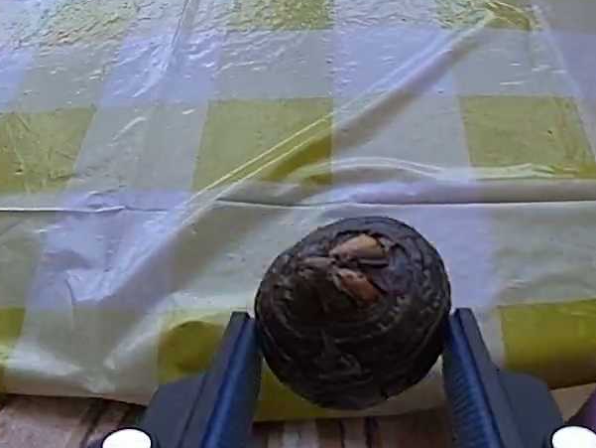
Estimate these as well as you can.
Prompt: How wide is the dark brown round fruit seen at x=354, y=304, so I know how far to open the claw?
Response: To grasp the dark brown round fruit seen at x=354, y=304, the gripper must open about 3.9 cm.

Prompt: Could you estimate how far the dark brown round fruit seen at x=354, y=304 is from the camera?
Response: Seen from the camera, the dark brown round fruit seen at x=354, y=304 lies at a depth of 10.9 cm.

